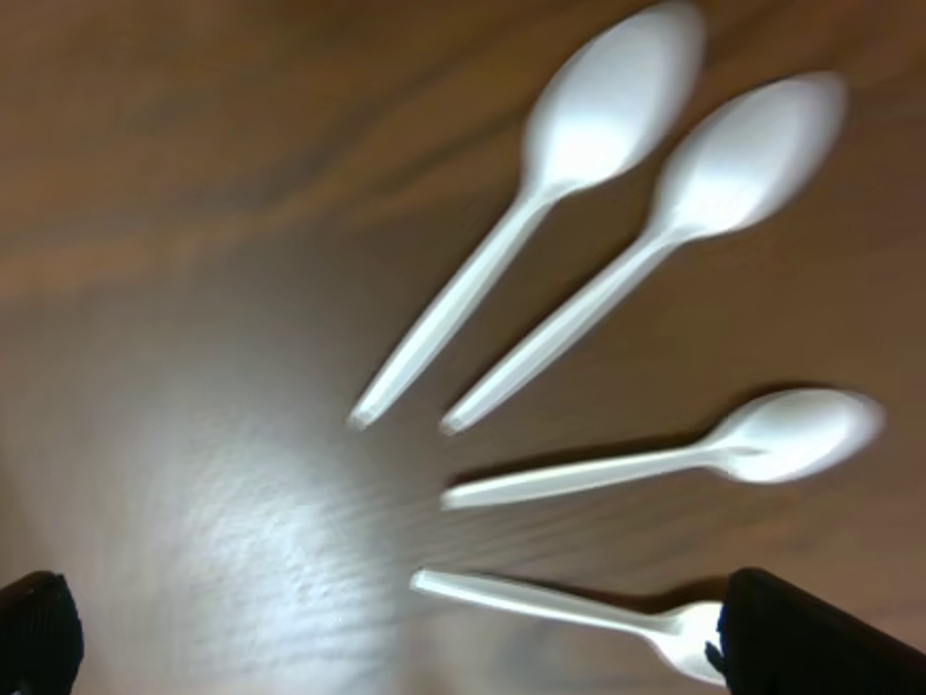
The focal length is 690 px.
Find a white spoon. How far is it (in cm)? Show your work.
Location: (743, 161)
Edge pixels: (466, 393), (839, 82)
Size in pixels = sqrt((839 - 466)^2 + (393 - 82)^2) = 486 px
Physical size: about 16.4 cm
Depth = focal length * physical size / size in pixels = 690 * 16.4 / 486 = 23.3 cm
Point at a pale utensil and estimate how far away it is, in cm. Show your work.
Location: (796, 430)
Edge pixels: (517, 503), (880, 412)
Size in pixels = sqrt((880 - 517)^2 + (503 - 412)^2) = 374 px
Physical size: about 14.7 cm
Depth = focal length * physical size / size in pixels = 690 * 14.7 / 374 = 27.1 cm
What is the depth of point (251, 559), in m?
0.27
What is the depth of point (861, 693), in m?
0.07
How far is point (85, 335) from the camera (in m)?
0.24
